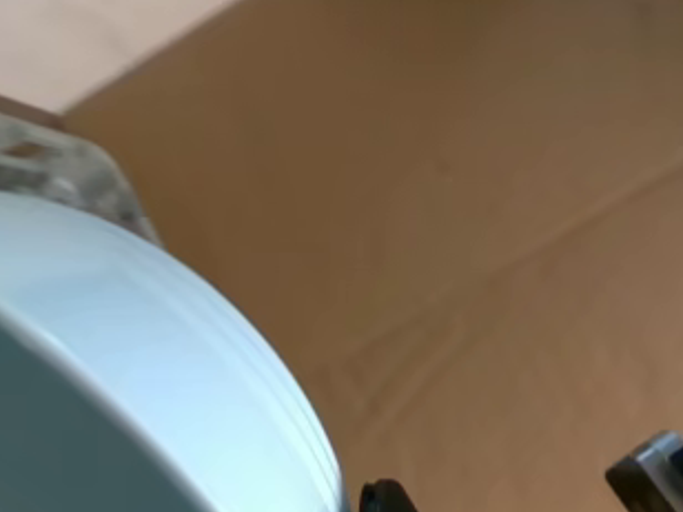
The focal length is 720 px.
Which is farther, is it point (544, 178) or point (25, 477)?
point (544, 178)

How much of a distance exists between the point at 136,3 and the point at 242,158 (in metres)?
0.20

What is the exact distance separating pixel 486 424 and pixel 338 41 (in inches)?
17.80

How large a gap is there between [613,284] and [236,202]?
1.380 ft

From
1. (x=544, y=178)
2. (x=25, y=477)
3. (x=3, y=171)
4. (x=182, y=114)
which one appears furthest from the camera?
(x=182, y=114)

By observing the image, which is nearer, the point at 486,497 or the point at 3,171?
the point at 3,171

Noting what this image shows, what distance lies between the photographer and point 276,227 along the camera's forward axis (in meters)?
0.81

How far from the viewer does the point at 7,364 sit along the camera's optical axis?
0.359 ft

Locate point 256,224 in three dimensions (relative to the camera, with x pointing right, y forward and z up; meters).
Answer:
(-0.096, 0.814, 0.035)

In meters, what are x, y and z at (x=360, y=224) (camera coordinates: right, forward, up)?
(0.021, 0.797, 0.034)

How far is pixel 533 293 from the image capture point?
30.28 inches

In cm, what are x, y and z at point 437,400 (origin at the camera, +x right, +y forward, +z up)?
(10.5, 78.3, -15.7)

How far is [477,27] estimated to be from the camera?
781mm

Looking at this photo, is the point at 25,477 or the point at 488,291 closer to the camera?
the point at 25,477

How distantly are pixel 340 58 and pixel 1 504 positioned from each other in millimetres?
738

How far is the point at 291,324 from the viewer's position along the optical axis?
0.81 m

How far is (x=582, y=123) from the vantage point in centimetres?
76.3

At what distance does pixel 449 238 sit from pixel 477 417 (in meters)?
0.20

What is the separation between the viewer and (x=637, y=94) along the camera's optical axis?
0.76 m

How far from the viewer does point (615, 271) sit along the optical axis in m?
0.76

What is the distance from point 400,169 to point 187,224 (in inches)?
9.82

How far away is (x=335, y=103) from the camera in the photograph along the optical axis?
0.80 metres

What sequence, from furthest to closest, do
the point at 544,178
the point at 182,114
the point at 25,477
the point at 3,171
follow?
1. the point at 182,114
2. the point at 544,178
3. the point at 3,171
4. the point at 25,477
